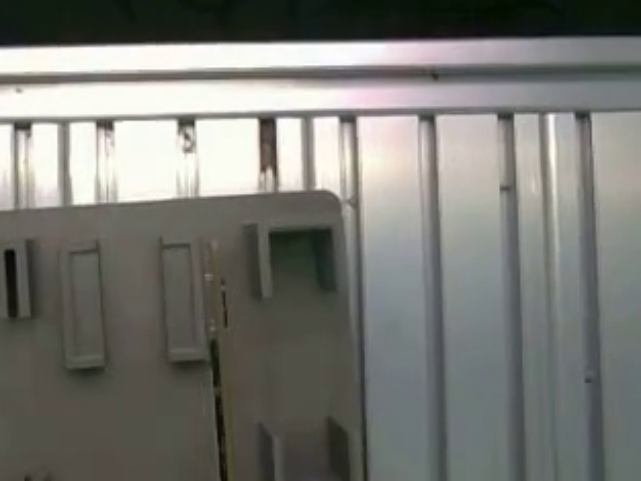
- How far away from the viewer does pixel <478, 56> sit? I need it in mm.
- about 422 millimeters
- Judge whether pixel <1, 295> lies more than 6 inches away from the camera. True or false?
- true
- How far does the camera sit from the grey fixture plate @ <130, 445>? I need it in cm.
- about 37.7 centimeters
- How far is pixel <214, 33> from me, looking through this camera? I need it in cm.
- about 125.4 centimeters
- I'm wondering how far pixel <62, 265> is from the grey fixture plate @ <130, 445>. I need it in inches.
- about 3.6 inches
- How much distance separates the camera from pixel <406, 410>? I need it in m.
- about 0.412 meters
